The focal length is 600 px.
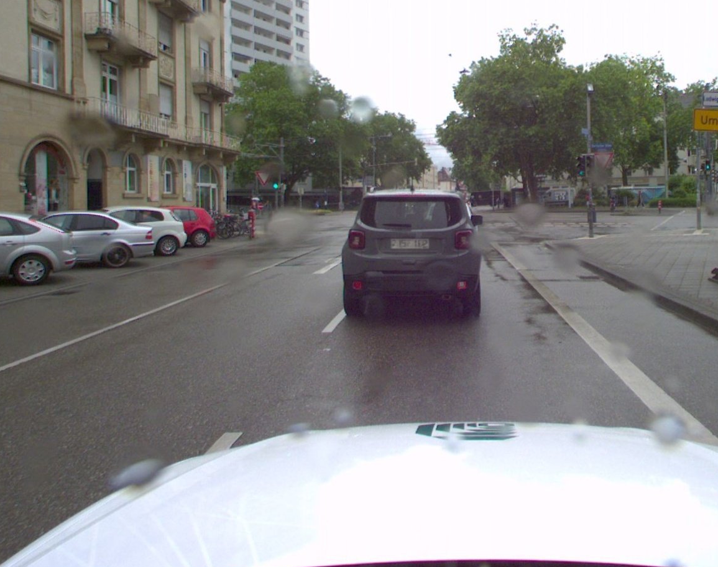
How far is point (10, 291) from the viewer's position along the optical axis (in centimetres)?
1317

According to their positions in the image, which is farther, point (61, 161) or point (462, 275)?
point (61, 161)

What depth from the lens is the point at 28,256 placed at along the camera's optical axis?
13.6m

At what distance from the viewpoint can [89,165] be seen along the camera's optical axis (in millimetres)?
27163

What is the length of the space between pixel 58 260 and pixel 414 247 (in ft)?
31.2

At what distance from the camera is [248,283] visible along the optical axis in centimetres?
1252

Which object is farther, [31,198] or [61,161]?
[61,161]

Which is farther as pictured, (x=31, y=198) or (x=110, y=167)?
(x=110, y=167)

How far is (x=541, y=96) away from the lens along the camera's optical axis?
57.4m

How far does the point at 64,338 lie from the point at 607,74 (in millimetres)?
62730

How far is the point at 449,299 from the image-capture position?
23.5 ft

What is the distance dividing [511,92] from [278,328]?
58.5 meters

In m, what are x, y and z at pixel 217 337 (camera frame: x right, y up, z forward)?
(-1.53, -0.56, 7.42)

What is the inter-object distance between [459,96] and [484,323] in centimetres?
6251

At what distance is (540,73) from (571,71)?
4.45 metres

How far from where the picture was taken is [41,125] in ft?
75.9

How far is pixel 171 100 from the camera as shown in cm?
3297

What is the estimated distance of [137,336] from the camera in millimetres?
7858

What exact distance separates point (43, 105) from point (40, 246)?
11.9m

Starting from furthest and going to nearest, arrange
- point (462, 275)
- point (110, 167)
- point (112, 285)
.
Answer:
point (110, 167) > point (112, 285) > point (462, 275)

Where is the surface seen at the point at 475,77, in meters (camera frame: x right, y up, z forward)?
(13.89, 23.71, 66.90)

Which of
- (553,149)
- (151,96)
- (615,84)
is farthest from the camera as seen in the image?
(553,149)

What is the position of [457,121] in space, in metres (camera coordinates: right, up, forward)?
(11.81, 18.63, 67.76)
